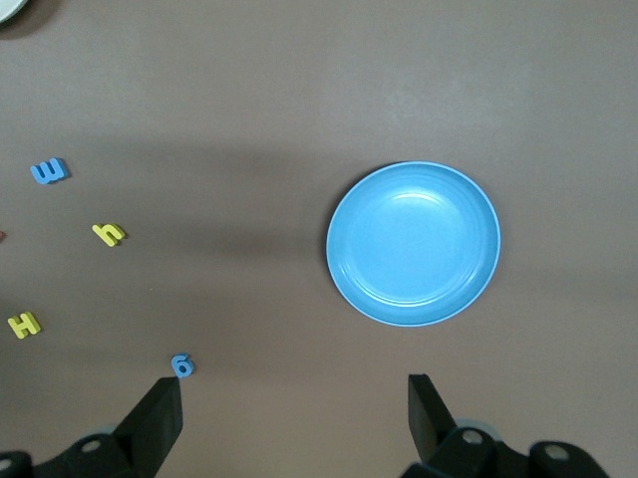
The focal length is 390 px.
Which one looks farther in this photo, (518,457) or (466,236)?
(466,236)

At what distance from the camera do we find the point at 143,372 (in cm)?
53.2

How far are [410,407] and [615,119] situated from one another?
441 mm

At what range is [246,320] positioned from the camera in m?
0.50

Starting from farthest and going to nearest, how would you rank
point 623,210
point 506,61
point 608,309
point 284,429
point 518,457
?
point 284,429, point 608,309, point 623,210, point 506,61, point 518,457

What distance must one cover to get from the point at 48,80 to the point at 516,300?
0.61 metres

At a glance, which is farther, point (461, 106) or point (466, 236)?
point (466, 236)

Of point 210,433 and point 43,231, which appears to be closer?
point 43,231

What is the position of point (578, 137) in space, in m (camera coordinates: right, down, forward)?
(0.285, -0.114, 0.423)

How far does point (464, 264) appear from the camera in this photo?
45.9 centimetres

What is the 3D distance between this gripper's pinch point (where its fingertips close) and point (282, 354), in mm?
363

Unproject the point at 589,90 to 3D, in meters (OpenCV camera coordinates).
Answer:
(0.288, -0.162, 0.410)

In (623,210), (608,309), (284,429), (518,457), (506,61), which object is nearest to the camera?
(518,457)

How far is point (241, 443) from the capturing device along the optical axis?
1.823 ft

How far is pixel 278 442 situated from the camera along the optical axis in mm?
551

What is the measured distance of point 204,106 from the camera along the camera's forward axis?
0.43 meters

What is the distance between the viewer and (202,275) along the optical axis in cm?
48.9

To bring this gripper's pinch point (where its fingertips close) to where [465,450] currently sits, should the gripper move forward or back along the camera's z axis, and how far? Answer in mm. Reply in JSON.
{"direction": "back", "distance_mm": 65}

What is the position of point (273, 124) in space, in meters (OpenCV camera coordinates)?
(-0.054, -0.131, 0.436)

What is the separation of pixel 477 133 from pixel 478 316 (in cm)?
22.3

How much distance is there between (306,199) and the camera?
0.46 m

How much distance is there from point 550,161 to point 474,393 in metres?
0.31

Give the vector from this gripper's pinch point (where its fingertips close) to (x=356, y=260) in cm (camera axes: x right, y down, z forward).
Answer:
(5.3, -3.6, 30.1)

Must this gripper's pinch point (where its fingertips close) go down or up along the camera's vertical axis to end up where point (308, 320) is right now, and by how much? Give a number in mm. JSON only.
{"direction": "down", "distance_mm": 43}

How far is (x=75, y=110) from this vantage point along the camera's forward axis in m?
0.44

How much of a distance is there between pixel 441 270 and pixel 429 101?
196mm

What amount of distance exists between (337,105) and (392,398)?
386mm
